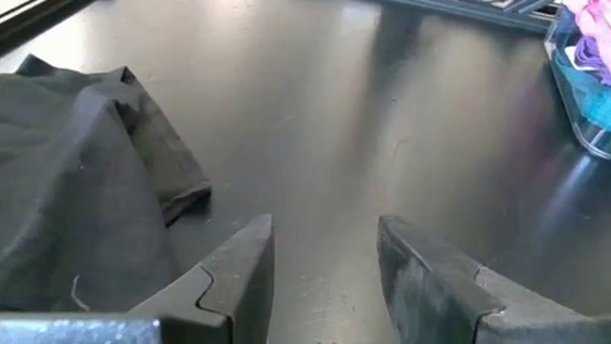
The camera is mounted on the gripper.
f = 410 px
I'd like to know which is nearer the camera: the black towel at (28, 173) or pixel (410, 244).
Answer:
pixel (410, 244)
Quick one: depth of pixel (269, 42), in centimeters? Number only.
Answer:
44.5
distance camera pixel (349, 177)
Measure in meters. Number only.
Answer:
0.311
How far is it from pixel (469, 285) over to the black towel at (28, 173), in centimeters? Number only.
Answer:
24.7
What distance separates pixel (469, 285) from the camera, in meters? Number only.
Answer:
0.068
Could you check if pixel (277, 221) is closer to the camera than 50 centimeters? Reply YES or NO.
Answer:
YES
